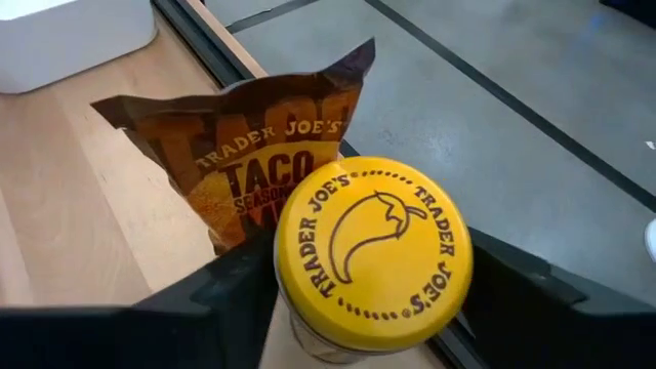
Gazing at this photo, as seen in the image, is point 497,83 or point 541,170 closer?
point 541,170

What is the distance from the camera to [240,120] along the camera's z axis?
0.10m

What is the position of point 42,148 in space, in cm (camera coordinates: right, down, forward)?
(-18.6, -2.3, 21.5)

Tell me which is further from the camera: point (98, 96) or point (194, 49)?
point (194, 49)

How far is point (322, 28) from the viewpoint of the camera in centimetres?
167.8

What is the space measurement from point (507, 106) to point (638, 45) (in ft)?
3.11

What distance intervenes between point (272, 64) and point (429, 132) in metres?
0.77

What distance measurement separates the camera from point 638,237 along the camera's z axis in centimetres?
114.5

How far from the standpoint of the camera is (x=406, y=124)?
136.6cm

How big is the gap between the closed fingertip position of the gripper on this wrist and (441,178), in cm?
119.9

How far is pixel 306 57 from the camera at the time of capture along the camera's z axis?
1.55 metres

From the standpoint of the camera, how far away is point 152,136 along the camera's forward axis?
9.3 centimetres

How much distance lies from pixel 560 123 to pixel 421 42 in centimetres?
73.3

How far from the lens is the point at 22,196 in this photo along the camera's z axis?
197 mm

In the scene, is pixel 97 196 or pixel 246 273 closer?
pixel 246 273

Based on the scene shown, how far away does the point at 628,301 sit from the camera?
0.200 ft

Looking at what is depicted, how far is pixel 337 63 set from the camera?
0.10 metres

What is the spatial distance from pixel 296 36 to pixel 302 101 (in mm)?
1691

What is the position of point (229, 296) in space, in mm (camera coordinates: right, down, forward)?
(-18, 21, 61)

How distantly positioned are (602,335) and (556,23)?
7.629ft

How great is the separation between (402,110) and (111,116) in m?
1.41

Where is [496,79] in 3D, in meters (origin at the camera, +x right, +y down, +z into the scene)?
(0.793, -0.483, 1.541)

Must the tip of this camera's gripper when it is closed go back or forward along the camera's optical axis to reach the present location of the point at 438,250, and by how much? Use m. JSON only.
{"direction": "back", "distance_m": 0.033}

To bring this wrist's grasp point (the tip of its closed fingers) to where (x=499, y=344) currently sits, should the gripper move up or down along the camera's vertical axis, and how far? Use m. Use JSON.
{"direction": "down", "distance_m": 0.018}

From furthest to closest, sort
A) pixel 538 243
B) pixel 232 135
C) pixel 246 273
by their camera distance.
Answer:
pixel 538 243, pixel 232 135, pixel 246 273

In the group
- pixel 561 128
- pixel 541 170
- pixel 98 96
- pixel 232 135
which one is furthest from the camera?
pixel 561 128

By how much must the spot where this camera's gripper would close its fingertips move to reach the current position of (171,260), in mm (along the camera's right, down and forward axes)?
(-96, 24, 73)
